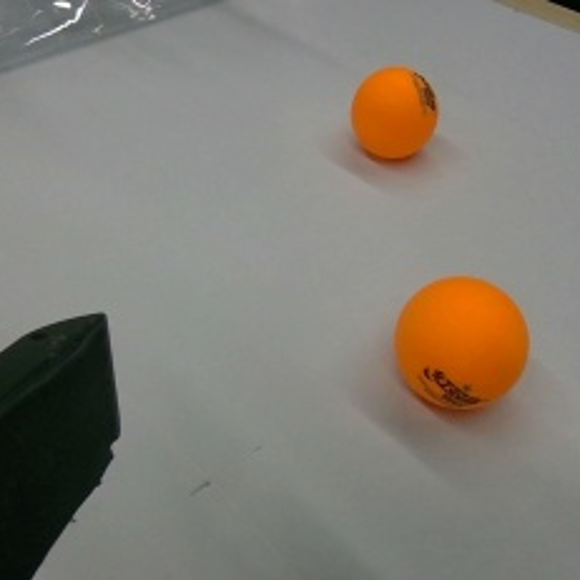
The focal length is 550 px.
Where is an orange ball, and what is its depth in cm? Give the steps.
Location: (395, 104)
Edge pixels: (362, 146), (426, 82)
Apparent size = √((426 − 362)² + (146 − 82)²) = 91 px
Physical size ≈ 3.8 cm
Depth = focal length × physical size ÷ apparent size = 550 × 3.8 ÷ 91 = 23.0 cm
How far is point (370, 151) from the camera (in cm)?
26.2
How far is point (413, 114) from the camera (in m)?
0.234
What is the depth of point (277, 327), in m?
0.190
